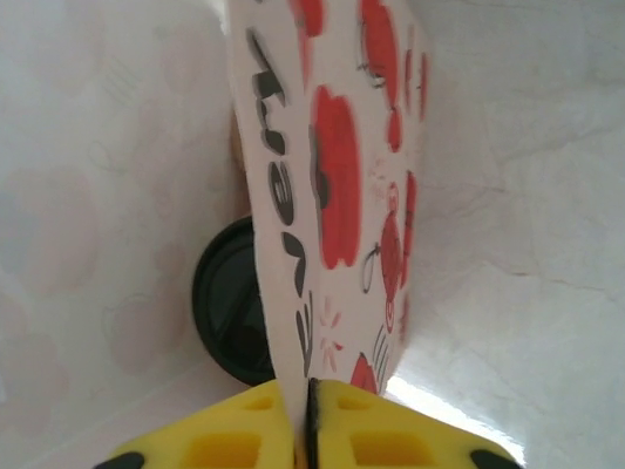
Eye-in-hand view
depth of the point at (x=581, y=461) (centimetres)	29.1
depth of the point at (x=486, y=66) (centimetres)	29.3
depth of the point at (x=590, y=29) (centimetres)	27.1
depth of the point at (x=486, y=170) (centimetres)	29.8
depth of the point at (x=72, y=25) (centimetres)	17.9
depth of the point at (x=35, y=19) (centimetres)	16.5
